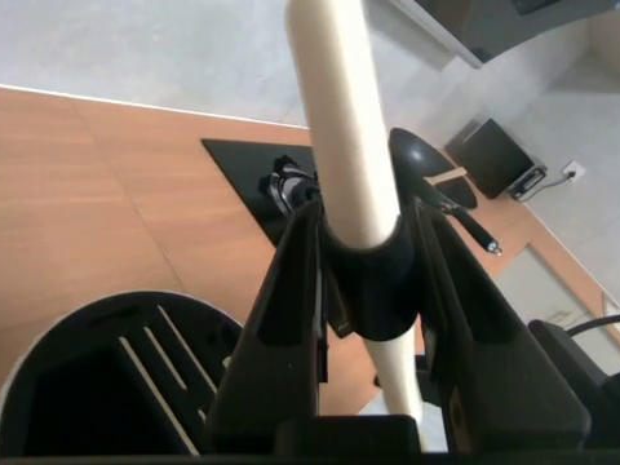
camera-to-black cooktop at 248,175 distance: 78.9cm
measured distance the black cooktop at 248,175 to point 181,35: 25.3cm
depth excess of point 89,57 over point 9,435: 47.9cm
point 181,35 depth (from camera): 70.1cm
camera depth of point 164,309: 23.3cm
